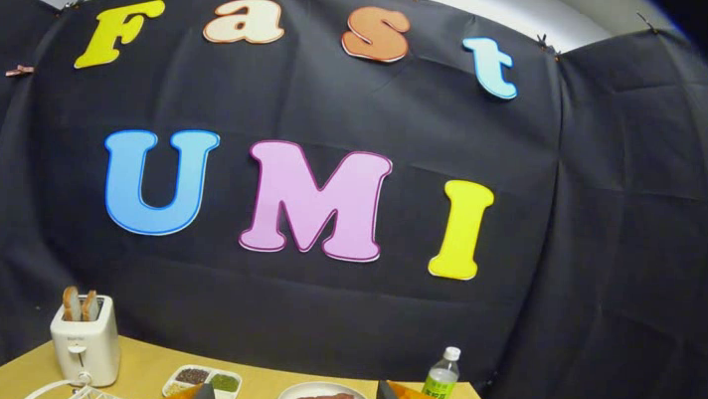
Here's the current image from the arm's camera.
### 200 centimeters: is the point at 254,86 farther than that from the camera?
No.

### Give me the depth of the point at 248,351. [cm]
71.3

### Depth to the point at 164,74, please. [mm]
705

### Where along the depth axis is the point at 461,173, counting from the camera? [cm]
84.0

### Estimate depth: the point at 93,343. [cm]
37.8

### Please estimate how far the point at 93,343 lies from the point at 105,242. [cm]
38.0

